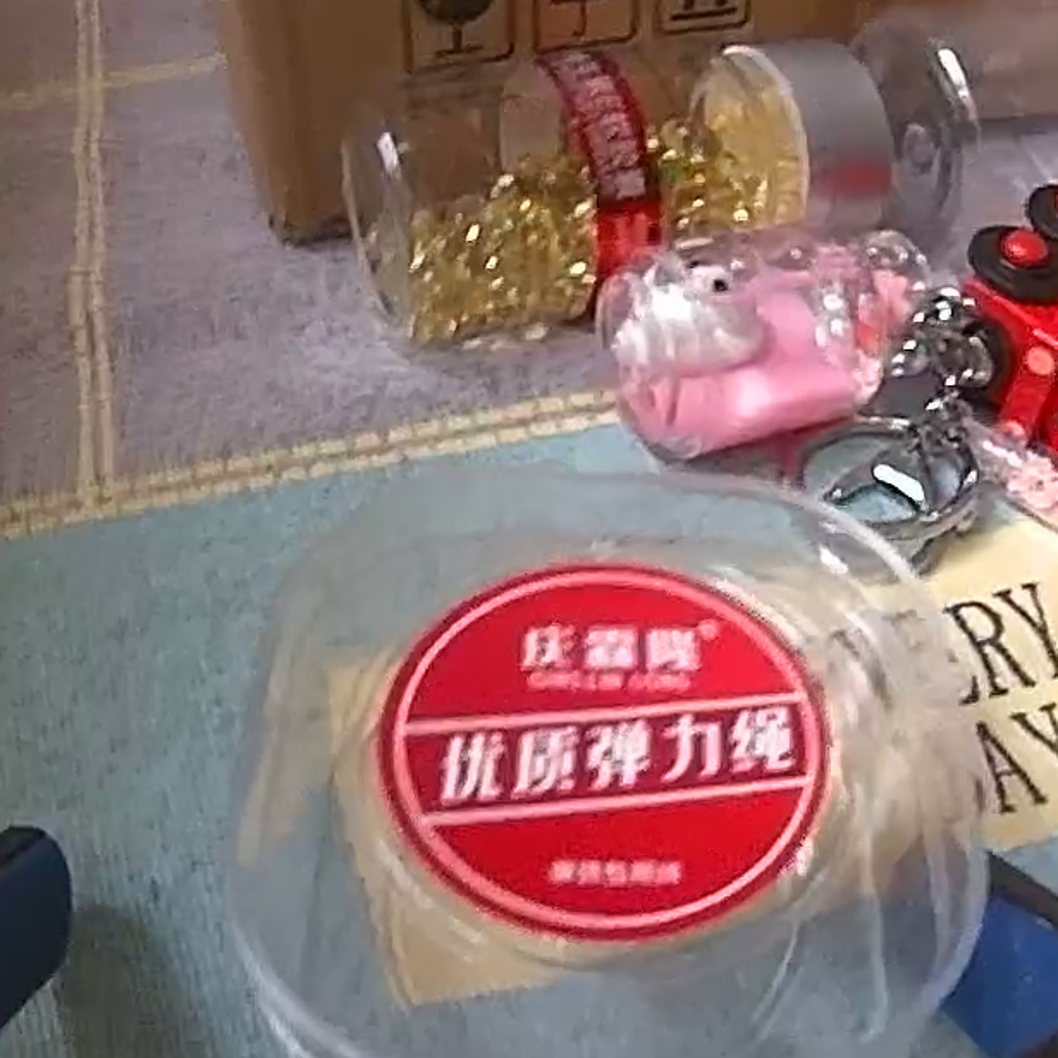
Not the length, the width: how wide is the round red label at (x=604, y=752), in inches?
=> Around 1.7 in
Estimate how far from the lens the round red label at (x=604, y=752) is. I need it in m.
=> Around 0.117 m
